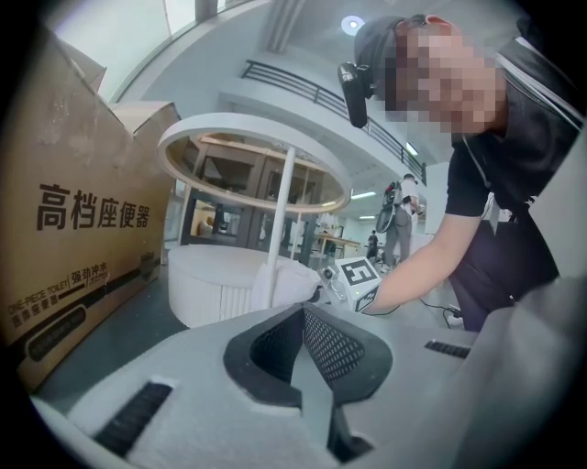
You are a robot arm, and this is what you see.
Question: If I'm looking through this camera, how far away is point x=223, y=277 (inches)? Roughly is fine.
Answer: Approximately 10 in.

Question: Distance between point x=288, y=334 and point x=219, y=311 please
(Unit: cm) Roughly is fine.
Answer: roughly 22 cm

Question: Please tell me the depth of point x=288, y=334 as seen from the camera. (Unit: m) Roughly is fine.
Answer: 0.08 m.

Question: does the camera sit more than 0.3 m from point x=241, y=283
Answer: no

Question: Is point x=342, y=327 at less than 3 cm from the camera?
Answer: no

